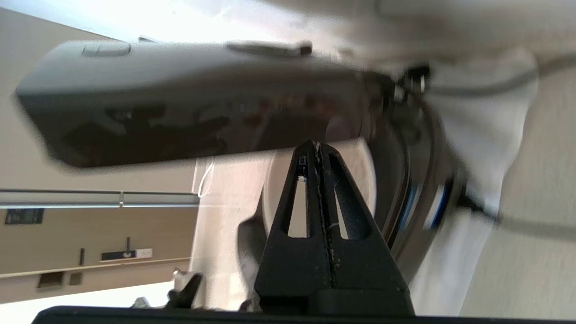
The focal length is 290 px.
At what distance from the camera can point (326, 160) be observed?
0.105 m

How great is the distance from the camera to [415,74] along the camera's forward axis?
17.78 inches

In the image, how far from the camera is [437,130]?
0.294 meters

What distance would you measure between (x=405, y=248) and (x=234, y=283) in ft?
1.183

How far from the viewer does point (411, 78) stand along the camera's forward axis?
0.458m

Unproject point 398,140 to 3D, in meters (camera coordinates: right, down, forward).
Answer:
(0.113, -0.023, 0.299)

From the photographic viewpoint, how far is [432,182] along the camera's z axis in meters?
0.295

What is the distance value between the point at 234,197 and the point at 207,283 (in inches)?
7.79

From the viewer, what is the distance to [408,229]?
30.2 centimetres

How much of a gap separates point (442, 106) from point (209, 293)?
55.5 cm

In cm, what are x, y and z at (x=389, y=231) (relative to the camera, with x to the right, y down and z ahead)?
(10.4, 7.2, 30.1)

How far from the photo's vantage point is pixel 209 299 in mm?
592

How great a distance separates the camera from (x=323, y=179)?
0.097 m

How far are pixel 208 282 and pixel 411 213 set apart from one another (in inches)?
18.59

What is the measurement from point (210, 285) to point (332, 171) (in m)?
0.583

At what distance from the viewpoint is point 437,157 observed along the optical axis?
291 millimetres

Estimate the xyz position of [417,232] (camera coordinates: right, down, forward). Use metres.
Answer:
(0.138, 0.075, 0.308)

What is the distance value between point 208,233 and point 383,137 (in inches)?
18.29
